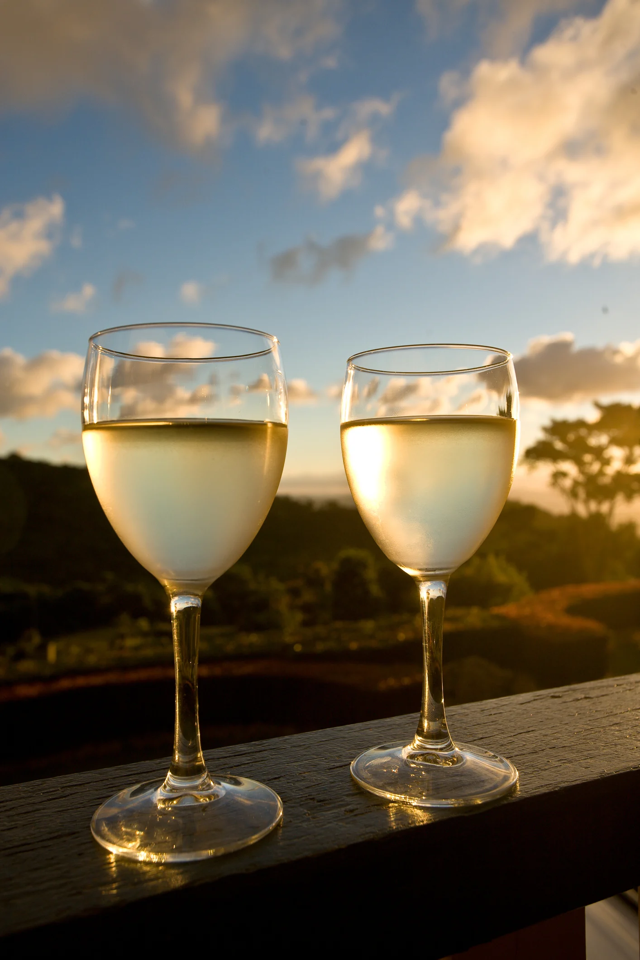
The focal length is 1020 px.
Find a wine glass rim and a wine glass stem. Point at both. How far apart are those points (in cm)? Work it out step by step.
Wine glass rim: pixel (181, 359), depth ≈ 38.6 cm
Wine glass stem: pixel (186, 691), depth ≈ 37.3 cm
Gap in the image plane ≈ 12.3 cm
Depth gap = 38.6 - 37.3 = 1.3 cm
Distance = √(gap in the image plane² + depth gap²) = √(12.3² + 1.3²) = 12.4 cm
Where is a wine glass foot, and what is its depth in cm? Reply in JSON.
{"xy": [185, 820], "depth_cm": 35.7}
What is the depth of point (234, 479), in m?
0.38
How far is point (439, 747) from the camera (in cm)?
42.2
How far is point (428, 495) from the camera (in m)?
0.43
